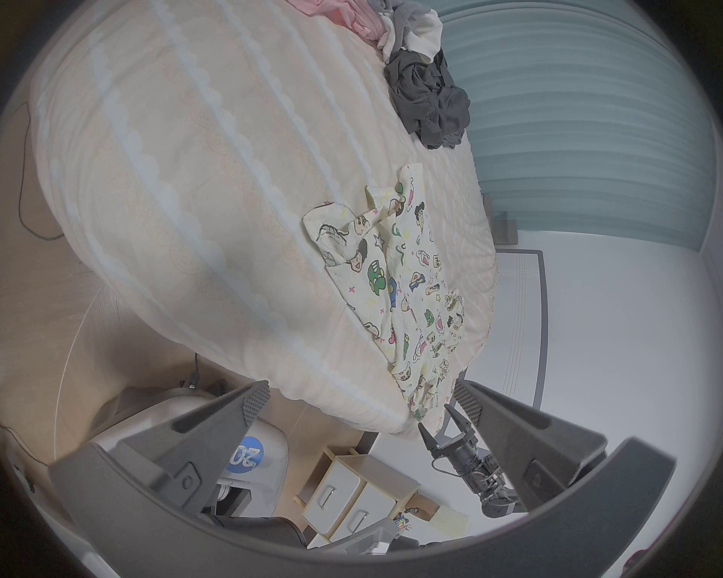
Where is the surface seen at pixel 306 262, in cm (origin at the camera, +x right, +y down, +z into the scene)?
(-5.4, -2.7, 19.4)

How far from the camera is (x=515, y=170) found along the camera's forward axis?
107.0cm

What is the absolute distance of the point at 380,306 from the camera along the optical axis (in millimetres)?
272

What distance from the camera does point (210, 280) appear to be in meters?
0.13

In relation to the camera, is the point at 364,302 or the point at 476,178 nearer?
the point at 364,302

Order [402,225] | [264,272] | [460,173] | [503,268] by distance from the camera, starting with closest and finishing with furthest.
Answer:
[264,272] < [402,225] < [460,173] < [503,268]

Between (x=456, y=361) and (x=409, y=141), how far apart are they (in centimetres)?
77.2

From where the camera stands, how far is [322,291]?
210mm

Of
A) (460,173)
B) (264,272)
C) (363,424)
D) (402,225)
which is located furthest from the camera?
(460,173)

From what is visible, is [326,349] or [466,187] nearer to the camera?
[326,349]

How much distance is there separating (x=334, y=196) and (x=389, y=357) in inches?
10.11

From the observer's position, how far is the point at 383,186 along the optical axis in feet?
0.93

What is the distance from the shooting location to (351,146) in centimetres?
22.7

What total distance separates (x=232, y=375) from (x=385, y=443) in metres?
0.90

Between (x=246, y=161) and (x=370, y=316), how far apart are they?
223mm

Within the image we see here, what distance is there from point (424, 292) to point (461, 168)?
66.3 cm

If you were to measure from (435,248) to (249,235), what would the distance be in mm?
397

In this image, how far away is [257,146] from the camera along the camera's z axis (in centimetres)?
14.0

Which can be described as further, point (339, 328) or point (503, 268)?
point (503, 268)

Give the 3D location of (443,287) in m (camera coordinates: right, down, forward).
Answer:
(0.224, -0.004, 0.500)

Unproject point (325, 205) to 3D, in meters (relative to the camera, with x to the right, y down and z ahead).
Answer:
(-0.036, -0.088, 0.194)

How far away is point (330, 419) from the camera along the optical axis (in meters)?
0.84

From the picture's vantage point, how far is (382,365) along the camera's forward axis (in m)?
0.32
